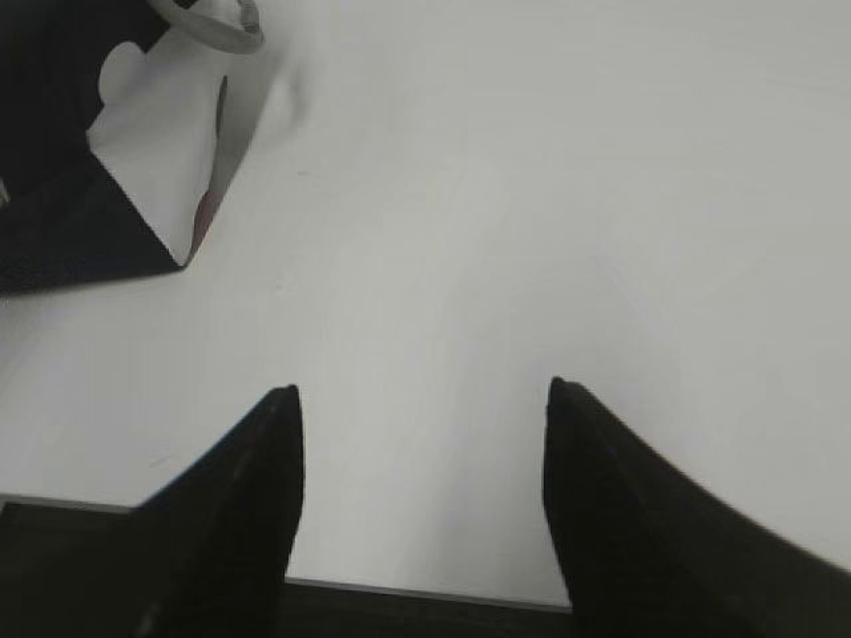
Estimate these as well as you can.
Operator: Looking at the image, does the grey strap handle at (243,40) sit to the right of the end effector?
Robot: no
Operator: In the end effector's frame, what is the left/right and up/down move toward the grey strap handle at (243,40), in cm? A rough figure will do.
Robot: left: 10 centimetres; up: 5 centimetres
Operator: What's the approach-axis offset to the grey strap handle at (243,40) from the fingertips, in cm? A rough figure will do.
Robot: 32 centimetres
